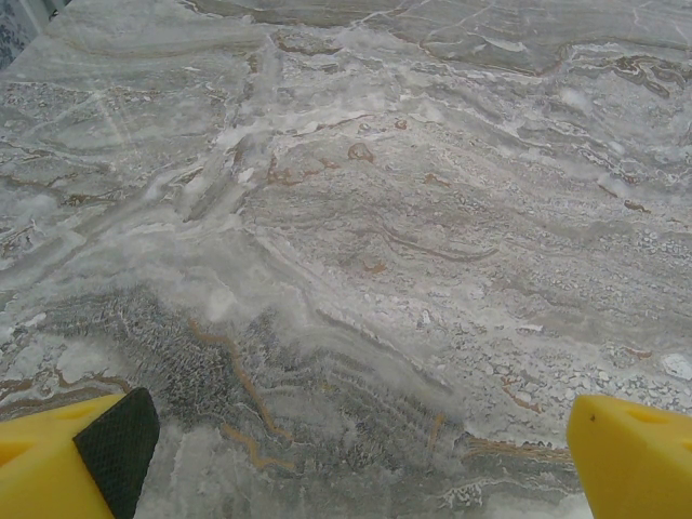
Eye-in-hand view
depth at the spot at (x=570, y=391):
15.2 cm
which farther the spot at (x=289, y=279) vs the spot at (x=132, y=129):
the spot at (x=132, y=129)
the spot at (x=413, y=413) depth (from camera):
14.7 cm
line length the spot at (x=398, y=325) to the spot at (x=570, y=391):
6.6 cm
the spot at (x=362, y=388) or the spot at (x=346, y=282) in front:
the spot at (x=362, y=388)
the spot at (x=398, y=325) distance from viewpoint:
16.7 cm
